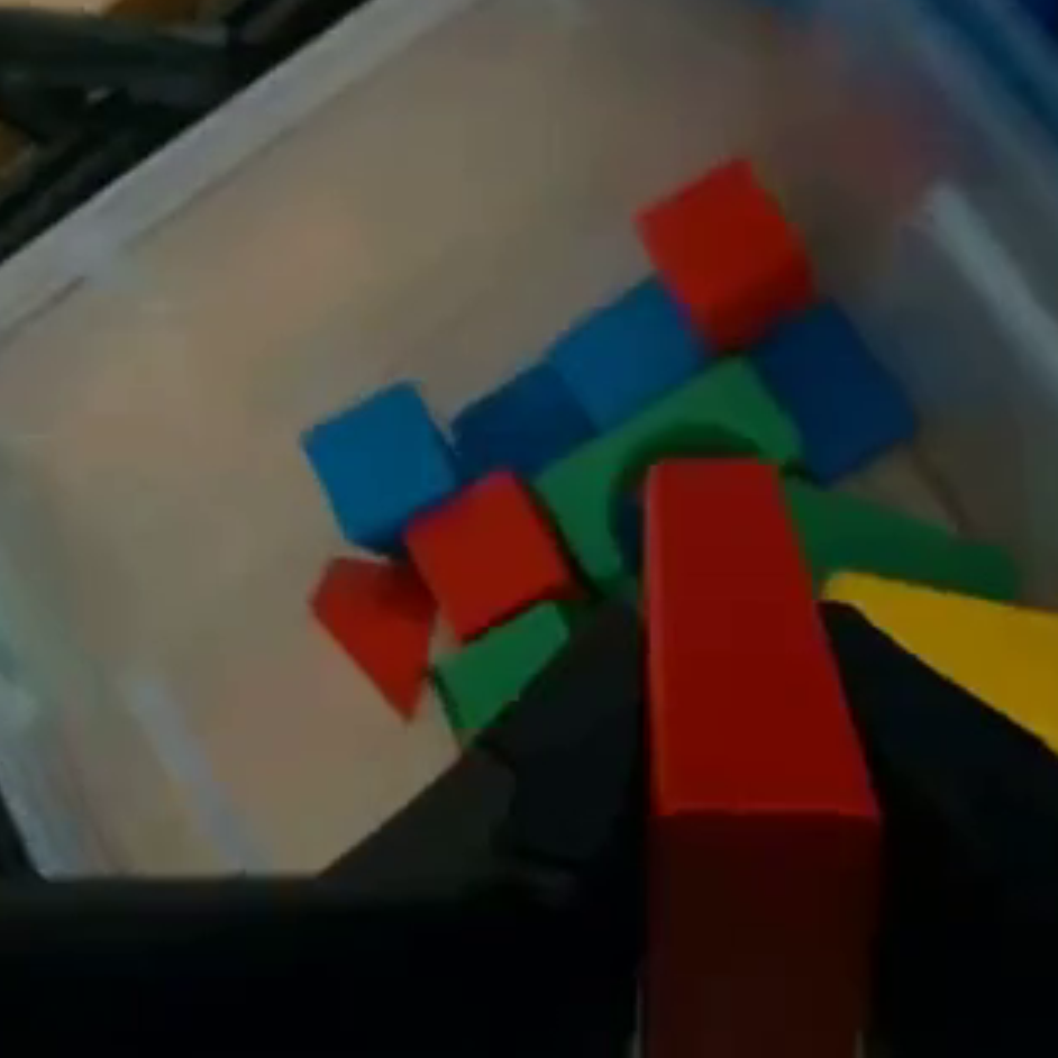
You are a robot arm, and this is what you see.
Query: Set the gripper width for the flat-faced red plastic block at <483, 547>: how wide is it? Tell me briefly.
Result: Close to 0.030m.
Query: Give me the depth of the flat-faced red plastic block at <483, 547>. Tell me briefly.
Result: Estimated at 0.249m.
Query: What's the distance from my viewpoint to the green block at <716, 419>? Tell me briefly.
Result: Around 0.264m.
